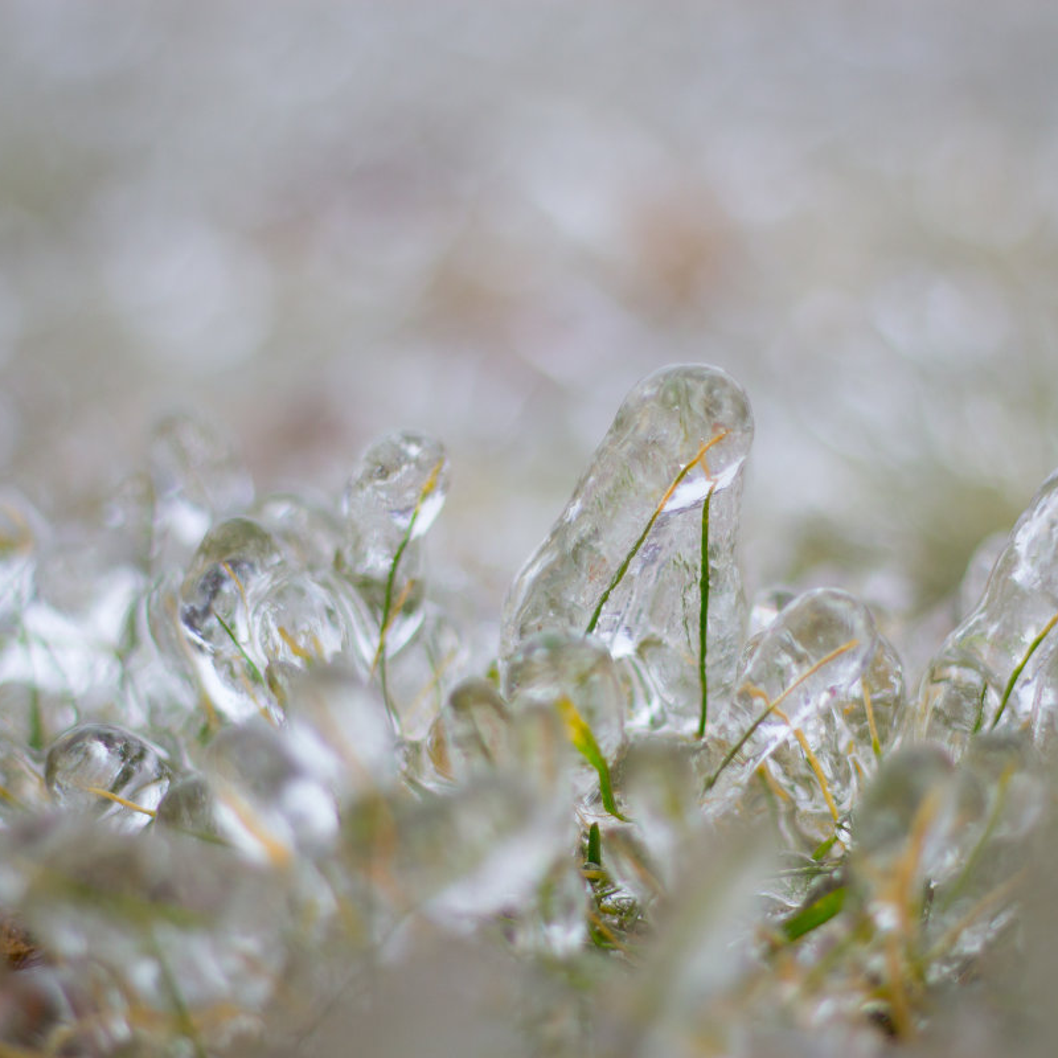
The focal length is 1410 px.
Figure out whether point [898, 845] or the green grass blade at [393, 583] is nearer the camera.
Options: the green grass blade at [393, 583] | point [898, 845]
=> point [898, 845]
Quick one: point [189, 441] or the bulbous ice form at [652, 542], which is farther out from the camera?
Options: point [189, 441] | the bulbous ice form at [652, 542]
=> point [189, 441]
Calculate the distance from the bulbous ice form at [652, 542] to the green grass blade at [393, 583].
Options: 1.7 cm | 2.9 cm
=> 2.9 cm
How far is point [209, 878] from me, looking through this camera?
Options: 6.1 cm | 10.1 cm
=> 10.1 cm
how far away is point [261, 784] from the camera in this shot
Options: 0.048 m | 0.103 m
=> 0.103 m
